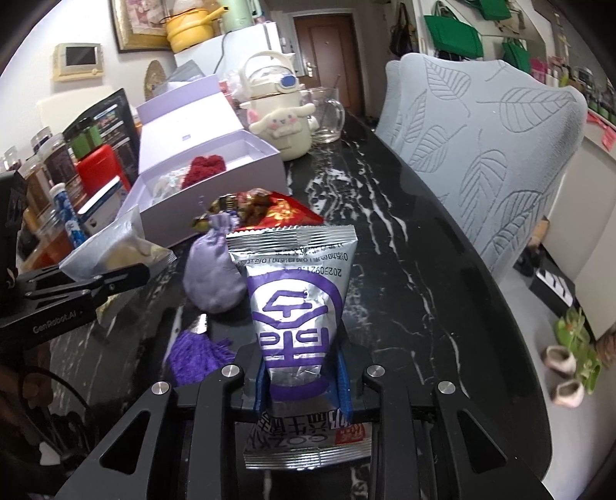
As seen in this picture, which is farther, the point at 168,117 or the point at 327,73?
the point at 327,73

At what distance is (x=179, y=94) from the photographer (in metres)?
0.421

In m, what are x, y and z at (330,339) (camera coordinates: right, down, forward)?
(0.010, 0.029, 0.085)

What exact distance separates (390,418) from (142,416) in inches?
2.96

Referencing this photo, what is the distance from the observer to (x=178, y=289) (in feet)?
0.665

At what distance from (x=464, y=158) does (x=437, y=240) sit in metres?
0.211

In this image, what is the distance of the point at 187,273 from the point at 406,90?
1.809 ft

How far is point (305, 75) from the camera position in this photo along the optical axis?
2.873m

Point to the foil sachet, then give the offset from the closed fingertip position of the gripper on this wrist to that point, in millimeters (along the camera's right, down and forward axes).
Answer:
[296,307], offset (-4, -19, -40)

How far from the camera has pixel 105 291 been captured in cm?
12.1

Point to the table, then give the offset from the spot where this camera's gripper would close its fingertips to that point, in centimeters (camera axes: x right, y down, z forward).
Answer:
(404, 269), offset (8.0, -3.1, 4.8)

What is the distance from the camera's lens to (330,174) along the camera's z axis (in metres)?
0.313

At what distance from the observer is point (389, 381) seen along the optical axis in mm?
69

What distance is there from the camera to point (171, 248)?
0.253 metres

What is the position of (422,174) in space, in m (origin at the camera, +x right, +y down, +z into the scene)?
(0.224, -0.167, 0.386)

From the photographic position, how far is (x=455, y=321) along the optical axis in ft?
0.451

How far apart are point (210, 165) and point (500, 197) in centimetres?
39.1

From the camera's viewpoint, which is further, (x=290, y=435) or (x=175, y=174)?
(x=175, y=174)

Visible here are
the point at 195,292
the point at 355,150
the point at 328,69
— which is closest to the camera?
the point at 195,292
